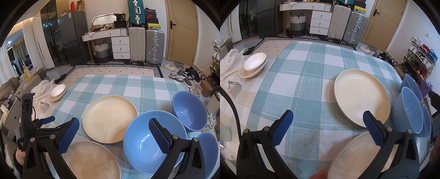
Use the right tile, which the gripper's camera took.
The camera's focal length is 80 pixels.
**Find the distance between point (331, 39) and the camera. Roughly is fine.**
1.9 metres.

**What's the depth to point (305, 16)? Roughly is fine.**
1.5 metres.

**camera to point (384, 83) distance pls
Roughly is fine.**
0.4 metres.

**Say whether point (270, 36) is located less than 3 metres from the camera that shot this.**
Yes.

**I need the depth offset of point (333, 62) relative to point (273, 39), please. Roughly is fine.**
-1.2 metres.

